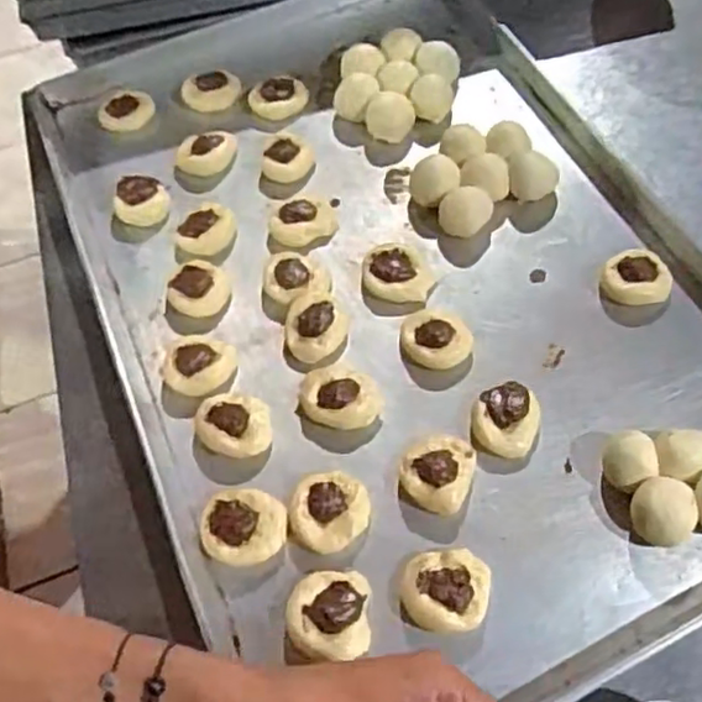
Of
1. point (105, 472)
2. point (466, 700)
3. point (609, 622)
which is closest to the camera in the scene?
point (466, 700)

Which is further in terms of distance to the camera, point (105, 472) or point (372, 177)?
point (372, 177)

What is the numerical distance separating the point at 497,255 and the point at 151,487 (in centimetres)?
33.3

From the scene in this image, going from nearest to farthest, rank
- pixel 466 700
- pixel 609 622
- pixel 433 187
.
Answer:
pixel 466 700
pixel 609 622
pixel 433 187

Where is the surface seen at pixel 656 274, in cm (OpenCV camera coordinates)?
(25.1, -6.2, 60.7)

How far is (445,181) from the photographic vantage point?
2.221 ft

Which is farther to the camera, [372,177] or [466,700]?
[372,177]

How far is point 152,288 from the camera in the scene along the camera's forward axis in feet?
2.234

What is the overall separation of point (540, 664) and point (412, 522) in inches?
4.90

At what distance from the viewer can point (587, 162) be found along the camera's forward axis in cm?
69.6

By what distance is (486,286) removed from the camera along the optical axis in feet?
2.089

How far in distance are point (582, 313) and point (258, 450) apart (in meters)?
0.278

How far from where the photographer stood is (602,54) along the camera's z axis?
78.2 centimetres

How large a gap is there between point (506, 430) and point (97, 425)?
1.039 feet

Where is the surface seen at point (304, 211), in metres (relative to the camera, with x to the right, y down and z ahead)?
(-0.039, -0.122, 0.681)

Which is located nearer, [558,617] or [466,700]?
[466,700]

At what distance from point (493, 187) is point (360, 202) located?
0.402 ft

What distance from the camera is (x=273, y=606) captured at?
0.520 meters

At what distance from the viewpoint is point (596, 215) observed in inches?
26.14

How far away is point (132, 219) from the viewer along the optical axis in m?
0.717

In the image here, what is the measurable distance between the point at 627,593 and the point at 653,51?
581 mm

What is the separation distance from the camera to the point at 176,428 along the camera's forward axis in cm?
60.2

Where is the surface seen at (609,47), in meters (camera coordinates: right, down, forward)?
(0.273, -0.320, 0.786)
